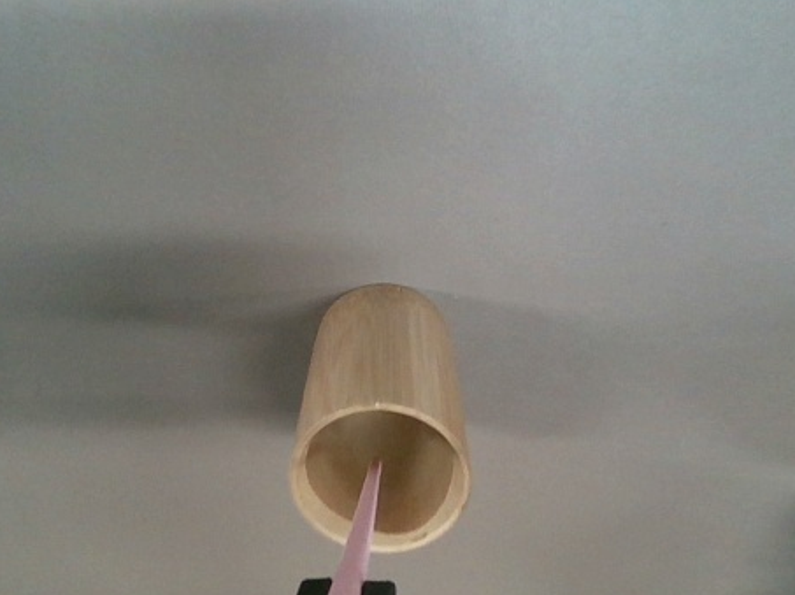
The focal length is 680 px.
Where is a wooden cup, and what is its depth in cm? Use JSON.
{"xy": [381, 399], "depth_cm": 28.1}
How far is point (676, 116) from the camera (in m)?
0.330
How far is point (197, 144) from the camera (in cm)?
34.2
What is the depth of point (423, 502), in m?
0.315
